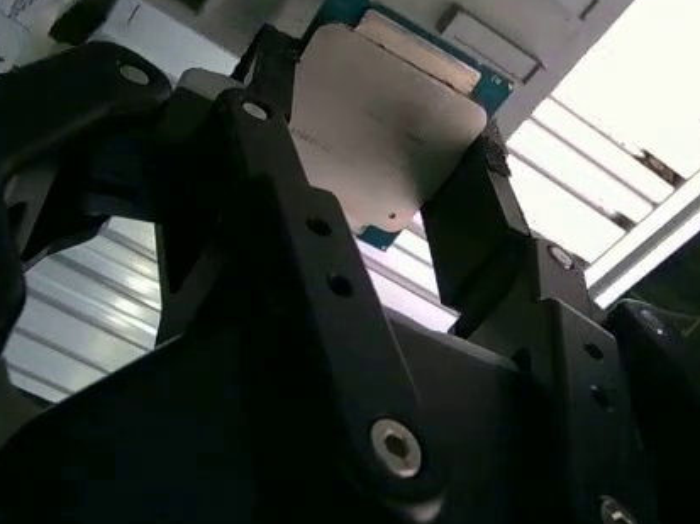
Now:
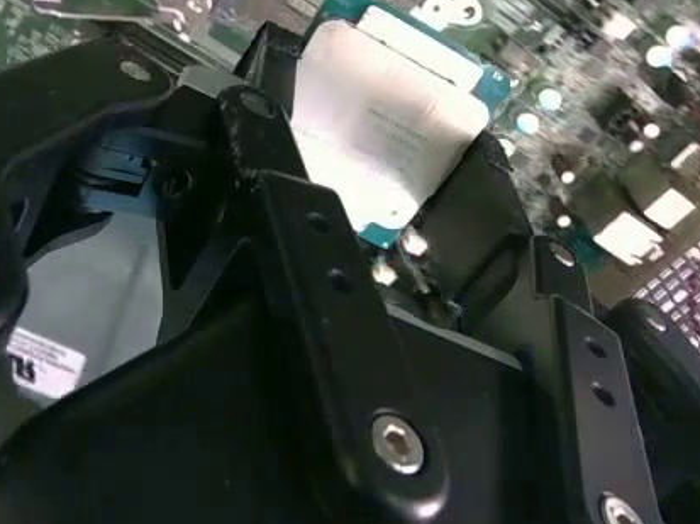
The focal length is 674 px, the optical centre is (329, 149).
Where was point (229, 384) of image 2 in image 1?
on the gripper
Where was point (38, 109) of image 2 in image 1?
on the gripper
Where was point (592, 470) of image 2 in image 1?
on the gripper
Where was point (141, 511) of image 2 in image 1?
on the gripper
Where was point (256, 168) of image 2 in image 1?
on the gripper
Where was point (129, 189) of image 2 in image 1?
on the gripper
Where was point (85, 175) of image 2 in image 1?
on the gripper
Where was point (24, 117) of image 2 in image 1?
on the gripper
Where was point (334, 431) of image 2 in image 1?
on the gripper
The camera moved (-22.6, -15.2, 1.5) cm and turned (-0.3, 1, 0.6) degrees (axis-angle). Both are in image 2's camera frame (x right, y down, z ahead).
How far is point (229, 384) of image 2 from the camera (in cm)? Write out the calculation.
In image 1: it moves with the camera, so can't triangulate
Depth by eye ≈ 7.1 cm
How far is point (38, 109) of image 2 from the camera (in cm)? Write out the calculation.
In image 1: it moves with the camera, so can't triangulate
Depth by eye ≈ 8.9 cm
